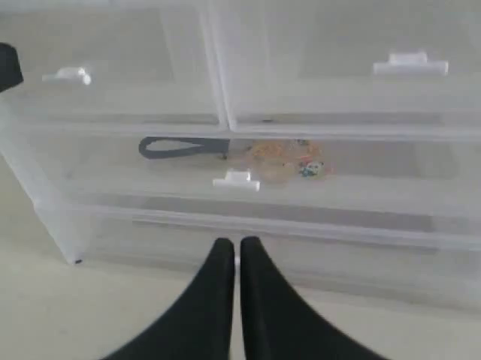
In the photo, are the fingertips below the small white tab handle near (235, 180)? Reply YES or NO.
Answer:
YES
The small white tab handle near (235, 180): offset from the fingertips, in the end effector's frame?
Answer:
left 0.1 cm; down 2.7 cm; forward 13.2 cm
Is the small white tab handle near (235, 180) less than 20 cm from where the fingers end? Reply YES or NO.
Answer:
YES
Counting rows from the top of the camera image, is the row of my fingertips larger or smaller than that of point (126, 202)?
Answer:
larger
